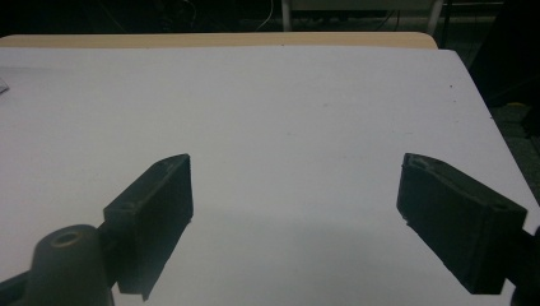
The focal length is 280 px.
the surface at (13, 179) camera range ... 238 millimetres
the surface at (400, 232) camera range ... 171 millimetres
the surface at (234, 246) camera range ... 175 millimetres
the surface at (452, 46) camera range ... 1541 millimetres
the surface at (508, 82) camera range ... 966 millimetres
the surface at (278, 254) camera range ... 168 millimetres
